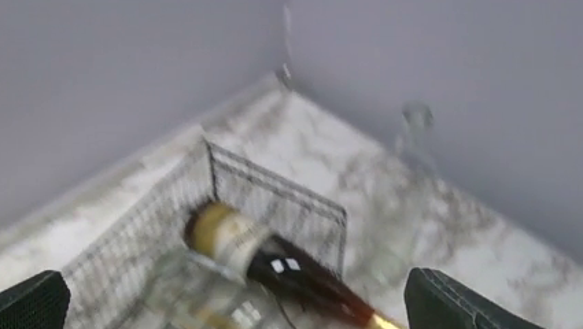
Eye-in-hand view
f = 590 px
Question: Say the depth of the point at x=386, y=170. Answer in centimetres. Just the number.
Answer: 91.9

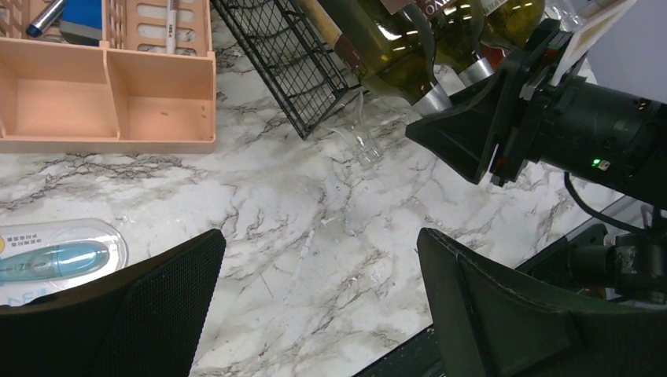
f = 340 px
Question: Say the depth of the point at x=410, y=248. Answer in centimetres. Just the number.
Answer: 44.1

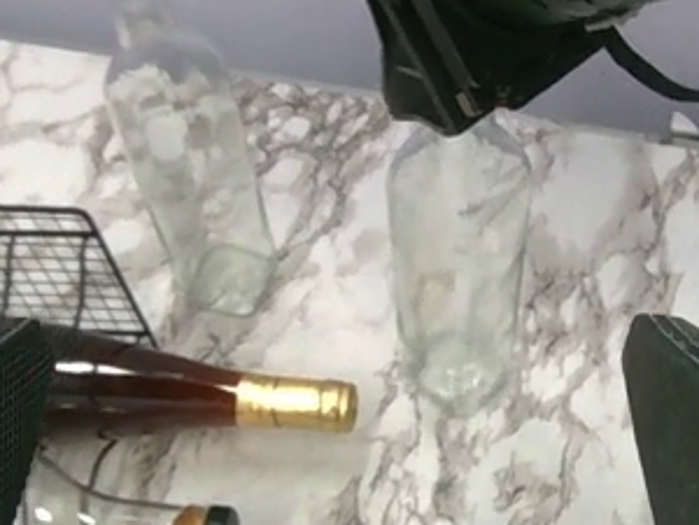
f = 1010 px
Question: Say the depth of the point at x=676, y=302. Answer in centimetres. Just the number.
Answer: 62.2

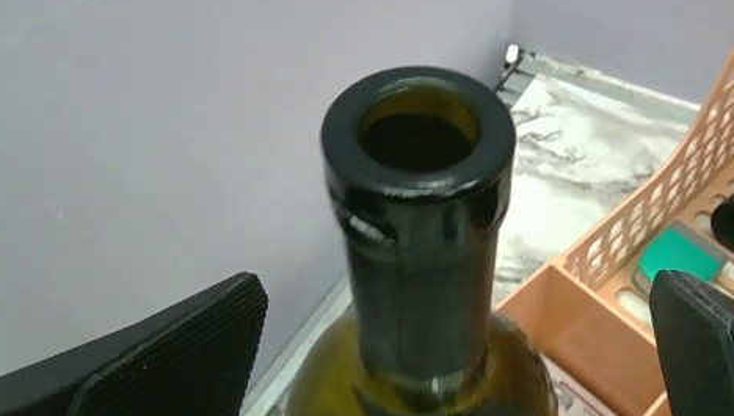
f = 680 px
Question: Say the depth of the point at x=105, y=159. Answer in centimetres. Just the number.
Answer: 27.2

